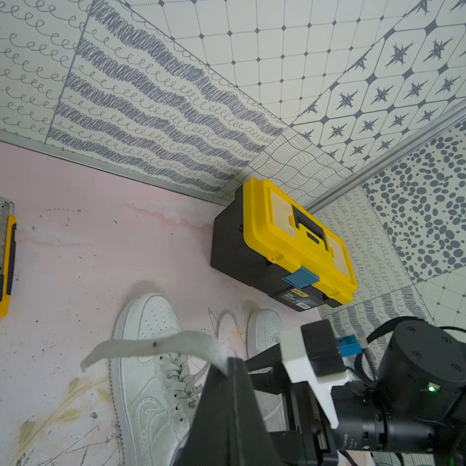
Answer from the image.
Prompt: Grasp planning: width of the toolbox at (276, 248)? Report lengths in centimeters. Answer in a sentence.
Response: The width of the toolbox at (276, 248) is 21.4 cm.

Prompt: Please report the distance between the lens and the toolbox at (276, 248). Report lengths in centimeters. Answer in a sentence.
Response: The camera sees the toolbox at (276, 248) at a depth of 51.8 cm.

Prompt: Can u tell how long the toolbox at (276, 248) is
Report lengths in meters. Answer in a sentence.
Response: The actual length of the toolbox at (276, 248) is close to 0.374 m.

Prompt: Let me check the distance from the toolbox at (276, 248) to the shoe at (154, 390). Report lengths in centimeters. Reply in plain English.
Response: Straight-line distance, the toolbox at (276, 248) to the shoe at (154, 390): 30.7 cm.

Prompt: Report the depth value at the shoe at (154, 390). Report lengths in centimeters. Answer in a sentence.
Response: Measured from the camera, the shoe at (154, 390) is 33.8 cm away.

